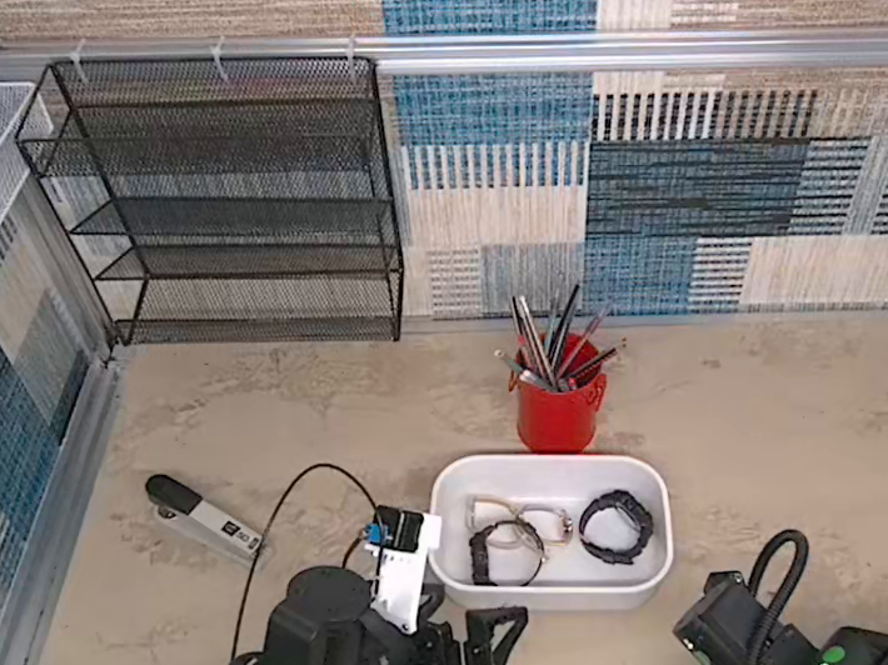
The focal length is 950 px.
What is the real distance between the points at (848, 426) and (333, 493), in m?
0.611
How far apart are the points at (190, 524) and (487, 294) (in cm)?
47.7
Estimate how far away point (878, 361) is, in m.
1.198
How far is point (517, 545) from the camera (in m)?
1.003
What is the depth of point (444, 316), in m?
1.261
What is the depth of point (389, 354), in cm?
120.3
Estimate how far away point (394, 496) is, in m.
1.062
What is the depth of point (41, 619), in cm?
100.0
